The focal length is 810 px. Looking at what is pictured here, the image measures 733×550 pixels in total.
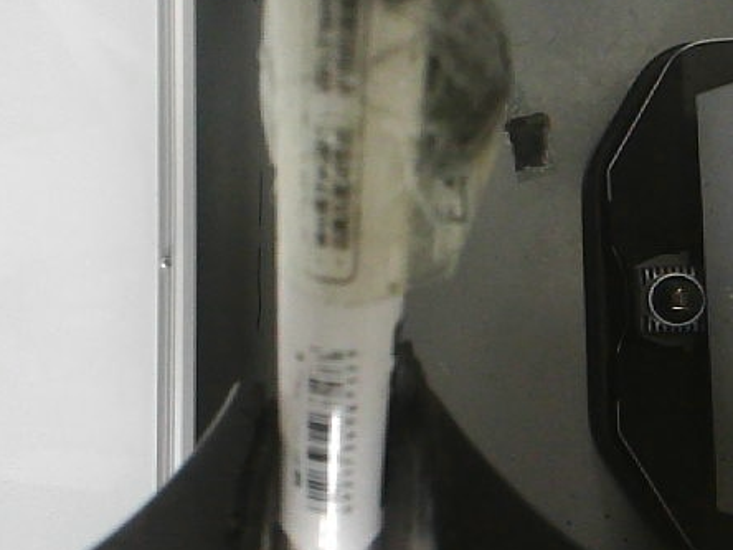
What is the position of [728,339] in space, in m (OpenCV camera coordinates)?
(0.319, 0.056, 0.731)

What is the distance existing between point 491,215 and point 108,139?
28.09 inches

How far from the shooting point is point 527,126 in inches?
38.70

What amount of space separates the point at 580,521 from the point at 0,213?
32.29 inches

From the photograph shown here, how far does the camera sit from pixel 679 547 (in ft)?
3.040

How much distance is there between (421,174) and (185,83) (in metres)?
0.283

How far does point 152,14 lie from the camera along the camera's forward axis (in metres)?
0.337

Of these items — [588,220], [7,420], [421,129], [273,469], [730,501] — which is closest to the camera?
[421,129]

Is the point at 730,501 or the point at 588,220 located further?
the point at 588,220

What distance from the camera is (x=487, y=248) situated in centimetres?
98.3

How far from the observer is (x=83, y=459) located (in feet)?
1.000

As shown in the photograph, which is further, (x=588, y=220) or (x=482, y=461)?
(x=588, y=220)

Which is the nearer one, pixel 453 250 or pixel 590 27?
pixel 453 250

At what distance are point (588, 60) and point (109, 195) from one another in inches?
30.83

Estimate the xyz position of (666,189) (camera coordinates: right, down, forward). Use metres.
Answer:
(0.302, -0.087, 0.830)

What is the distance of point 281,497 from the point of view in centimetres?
10.4

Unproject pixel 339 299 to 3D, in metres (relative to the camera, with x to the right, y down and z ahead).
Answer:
(-0.003, 0.003, 0.089)

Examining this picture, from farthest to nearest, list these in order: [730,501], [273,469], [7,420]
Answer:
[730,501] → [7,420] → [273,469]

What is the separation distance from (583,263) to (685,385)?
202 mm

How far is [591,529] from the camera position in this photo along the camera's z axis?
3.103ft

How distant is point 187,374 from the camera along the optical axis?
0.339m

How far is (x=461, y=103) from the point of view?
0.085m

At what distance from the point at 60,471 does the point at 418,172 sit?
10.14 inches
